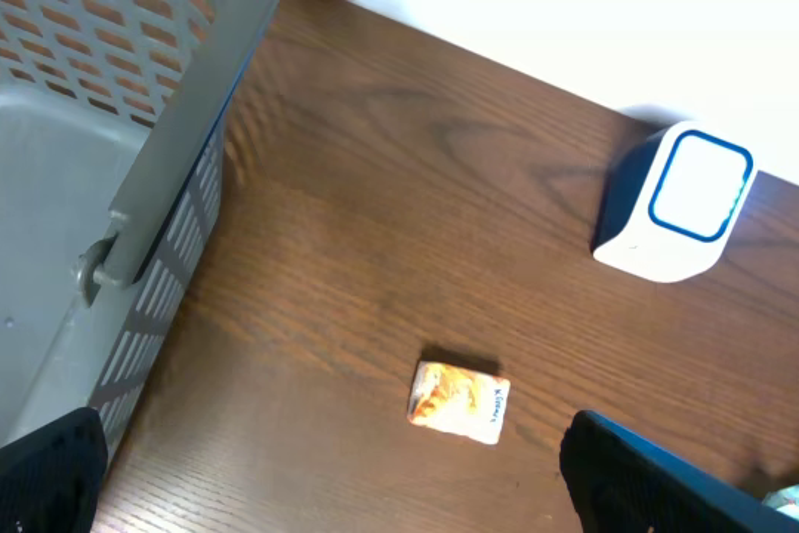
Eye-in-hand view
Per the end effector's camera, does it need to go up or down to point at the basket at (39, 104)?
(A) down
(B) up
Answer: B
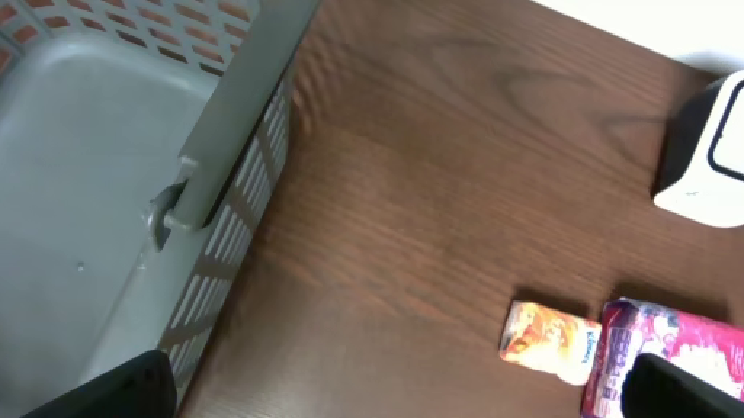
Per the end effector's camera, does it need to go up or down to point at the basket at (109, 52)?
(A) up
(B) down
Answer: A
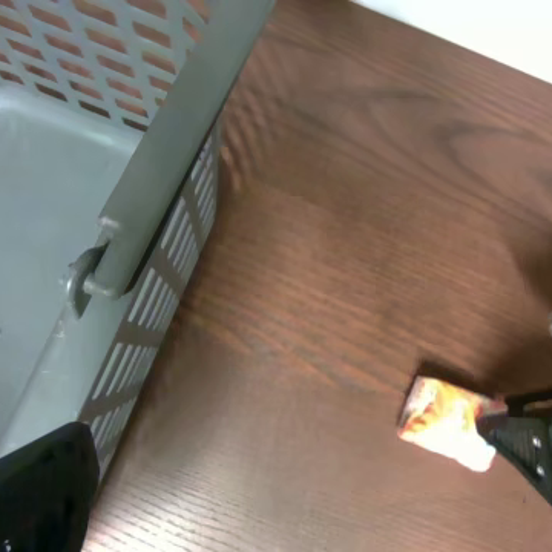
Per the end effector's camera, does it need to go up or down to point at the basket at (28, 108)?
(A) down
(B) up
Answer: B
